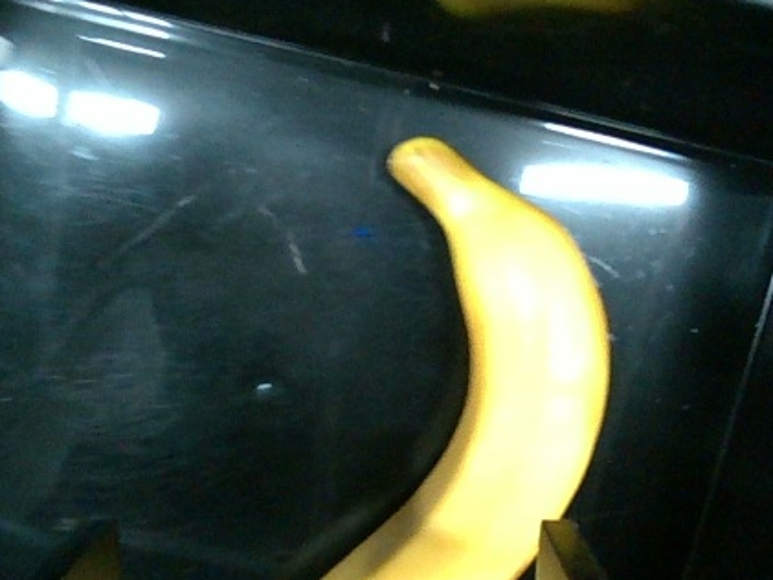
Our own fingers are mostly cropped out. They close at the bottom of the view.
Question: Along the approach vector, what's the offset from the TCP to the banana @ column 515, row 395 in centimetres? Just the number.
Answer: 3.0

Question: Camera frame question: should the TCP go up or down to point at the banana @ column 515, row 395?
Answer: up

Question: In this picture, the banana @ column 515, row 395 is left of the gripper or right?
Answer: right

